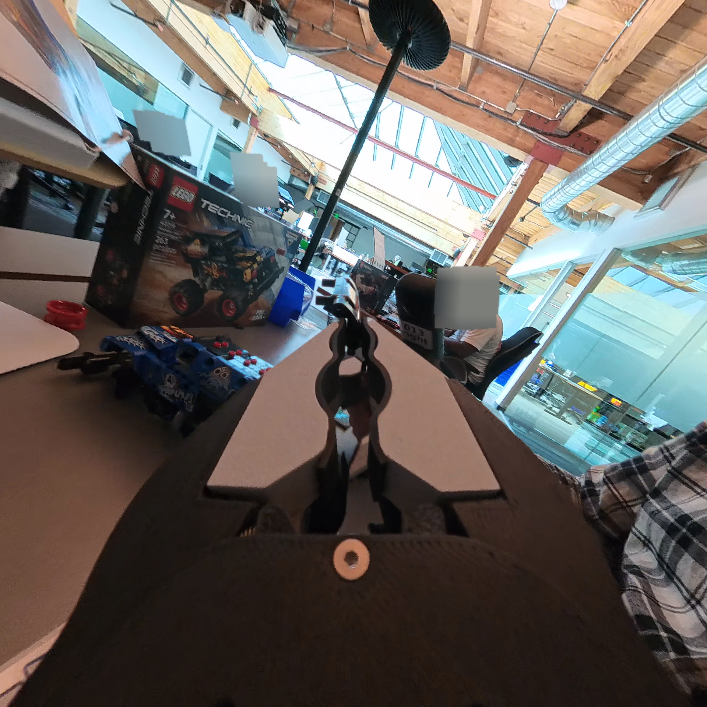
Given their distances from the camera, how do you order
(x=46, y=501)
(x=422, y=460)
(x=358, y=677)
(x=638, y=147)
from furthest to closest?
(x=638, y=147)
(x=46, y=501)
(x=422, y=460)
(x=358, y=677)

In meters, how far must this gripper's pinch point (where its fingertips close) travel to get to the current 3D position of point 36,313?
0.360

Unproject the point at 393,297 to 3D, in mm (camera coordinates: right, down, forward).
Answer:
(395, -555, 2931)

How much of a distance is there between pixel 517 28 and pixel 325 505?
4385 millimetres

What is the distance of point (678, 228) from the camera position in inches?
104.61

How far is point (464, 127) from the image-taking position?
11.966 feet

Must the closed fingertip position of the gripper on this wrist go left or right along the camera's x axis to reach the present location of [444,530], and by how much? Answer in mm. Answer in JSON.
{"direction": "right", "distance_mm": 17}

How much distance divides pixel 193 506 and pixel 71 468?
19.9 cm

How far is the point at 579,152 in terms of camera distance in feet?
10.964

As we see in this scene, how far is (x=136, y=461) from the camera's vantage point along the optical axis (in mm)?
214

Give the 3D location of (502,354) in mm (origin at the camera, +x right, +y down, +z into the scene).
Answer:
(1010, 6, 2006)

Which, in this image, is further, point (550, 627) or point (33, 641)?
point (33, 641)

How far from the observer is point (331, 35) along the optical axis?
3.756 meters

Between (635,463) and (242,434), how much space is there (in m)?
0.479

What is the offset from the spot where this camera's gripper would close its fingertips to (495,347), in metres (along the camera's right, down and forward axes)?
(0.935, -0.024, 1.797)

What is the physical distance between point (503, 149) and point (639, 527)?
4.588 meters

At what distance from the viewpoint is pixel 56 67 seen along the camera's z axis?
0.697 ft

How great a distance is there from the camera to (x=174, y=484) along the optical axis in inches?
2.55

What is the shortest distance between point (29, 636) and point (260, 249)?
17.51 inches

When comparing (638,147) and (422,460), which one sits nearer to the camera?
(422,460)

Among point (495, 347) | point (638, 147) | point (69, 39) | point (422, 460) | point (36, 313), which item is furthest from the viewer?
point (638, 147)

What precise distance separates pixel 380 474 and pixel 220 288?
441mm

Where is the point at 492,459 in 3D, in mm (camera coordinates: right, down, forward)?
(33, 25, 70)

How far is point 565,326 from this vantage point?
3.734 metres

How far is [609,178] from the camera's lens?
11.094 feet

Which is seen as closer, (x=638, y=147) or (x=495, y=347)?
(x=495, y=347)

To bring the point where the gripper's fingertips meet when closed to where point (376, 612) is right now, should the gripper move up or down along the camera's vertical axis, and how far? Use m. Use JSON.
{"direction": "down", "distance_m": 0.053}
